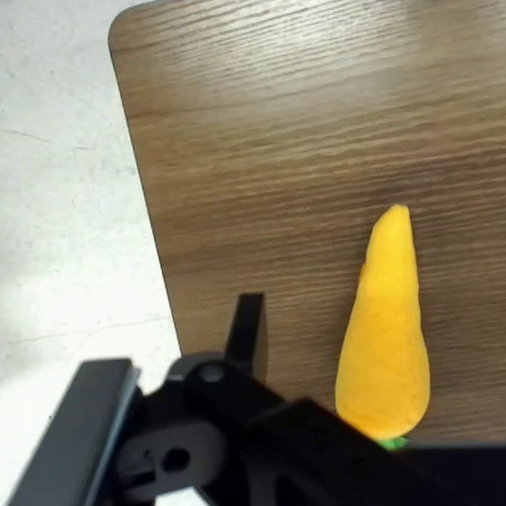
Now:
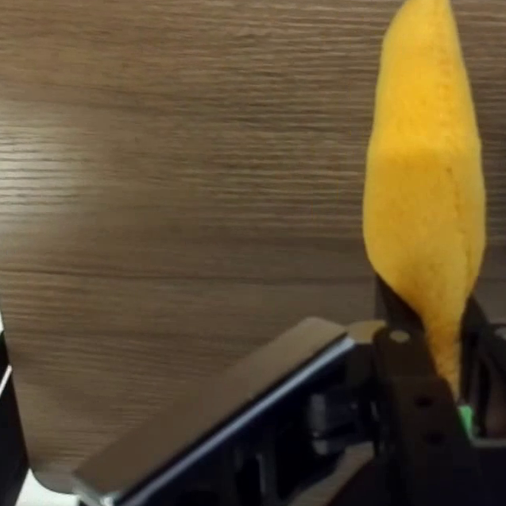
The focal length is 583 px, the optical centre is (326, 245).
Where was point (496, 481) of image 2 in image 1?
on the gripper
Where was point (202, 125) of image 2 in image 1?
hidden
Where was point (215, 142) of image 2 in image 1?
hidden
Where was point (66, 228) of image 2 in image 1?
hidden
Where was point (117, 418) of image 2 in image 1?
out of view
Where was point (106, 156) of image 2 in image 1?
hidden
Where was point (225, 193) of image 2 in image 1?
hidden
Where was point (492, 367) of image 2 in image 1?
on the gripper
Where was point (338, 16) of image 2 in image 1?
out of view
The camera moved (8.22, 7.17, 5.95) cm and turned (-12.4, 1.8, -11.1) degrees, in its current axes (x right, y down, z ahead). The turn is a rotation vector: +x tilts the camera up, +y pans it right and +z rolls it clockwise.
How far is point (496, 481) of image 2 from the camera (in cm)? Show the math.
Match in image 1: it moves with the camera, so can't triangulate
Depth ~ 7.7 cm
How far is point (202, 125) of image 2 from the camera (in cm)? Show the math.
Match in image 1: hidden, so can't triangulate
Depth ~ 26.4 cm
